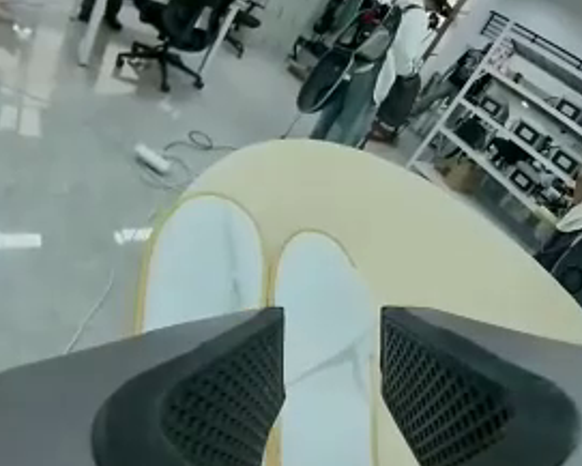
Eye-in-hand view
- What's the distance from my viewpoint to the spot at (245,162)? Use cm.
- I'd say 46.3 cm.
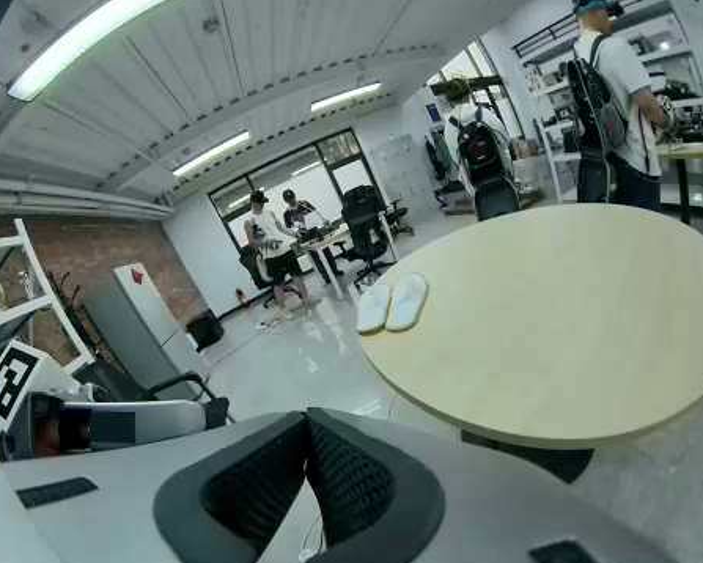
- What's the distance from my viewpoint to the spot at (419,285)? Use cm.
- I'd say 67.1 cm.
